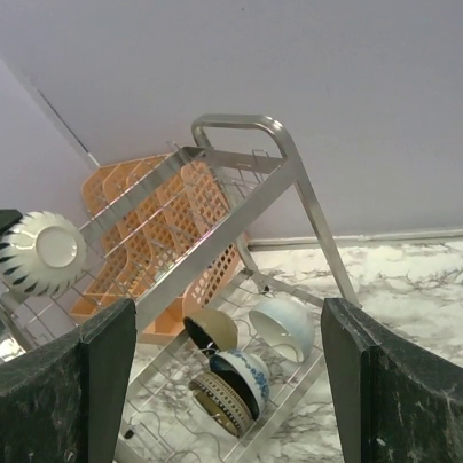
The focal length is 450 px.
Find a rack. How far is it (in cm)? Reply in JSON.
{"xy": [174, 450], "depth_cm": 75.9}
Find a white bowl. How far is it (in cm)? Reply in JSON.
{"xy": [42, 250], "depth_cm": 56.7}
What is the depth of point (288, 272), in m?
0.974
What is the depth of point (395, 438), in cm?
8.0
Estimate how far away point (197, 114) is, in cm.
90.9
